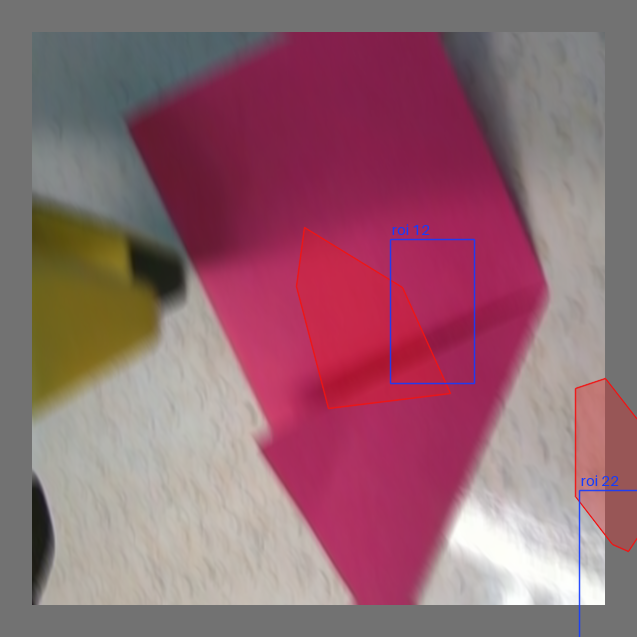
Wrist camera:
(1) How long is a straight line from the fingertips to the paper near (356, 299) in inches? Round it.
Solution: 4
